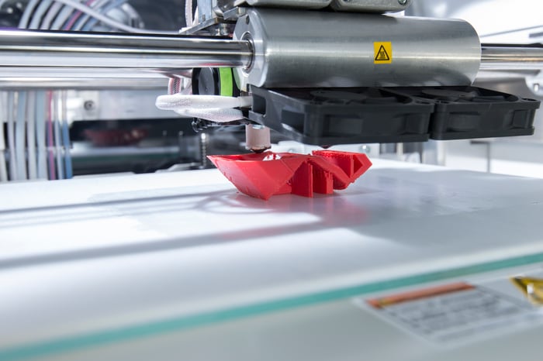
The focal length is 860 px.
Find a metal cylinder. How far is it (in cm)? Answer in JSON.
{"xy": [355, 49], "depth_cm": 28.6}
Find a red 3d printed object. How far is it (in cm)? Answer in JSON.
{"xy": [292, 172], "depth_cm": 30.6}
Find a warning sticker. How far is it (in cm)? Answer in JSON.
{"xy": [454, 312], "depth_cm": 21.8}
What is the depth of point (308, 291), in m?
0.216
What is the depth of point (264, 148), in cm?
33.3
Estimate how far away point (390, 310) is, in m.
0.218
